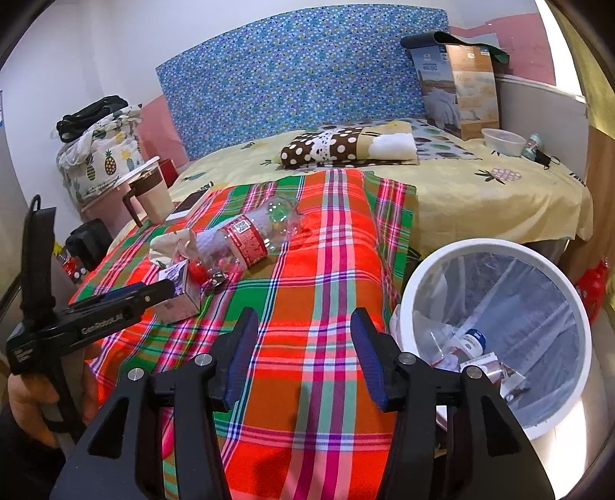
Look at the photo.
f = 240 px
**Question:** Quick one: depth of the point at (200,79)?
**Answer:** Approximately 111.4 cm

**Question:** The cardboard box at (457,89) is further than the small bottle at (471,340) by how much?
**Answer:** Approximately 44.6 cm

**Question:** Work out how far the polka-dot pillow at (346,146) is from the camera's viewpoint.
**Answer:** Approximately 70.3 cm

